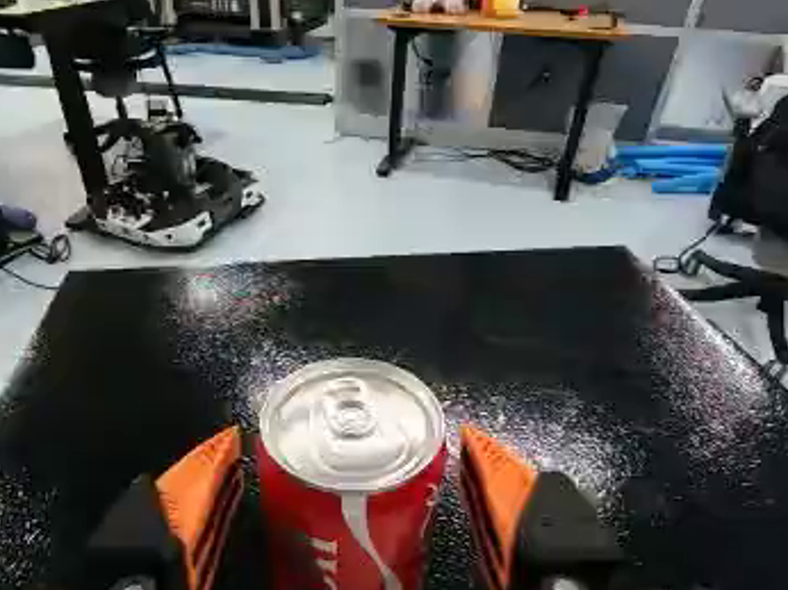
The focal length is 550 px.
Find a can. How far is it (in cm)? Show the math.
Pixel: (351, 429)
Endpoints: (263, 511), (431, 511)
Apparent span = 431 − 263 = 168 px
True span ≈ 5.0 cm
Depth = focal length × true span ÷ apparent span = 550 × 5.0 ÷ 168 = 16.4 cm
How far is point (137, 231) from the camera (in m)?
2.027
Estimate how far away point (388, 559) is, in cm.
16.4
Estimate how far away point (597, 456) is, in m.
0.285
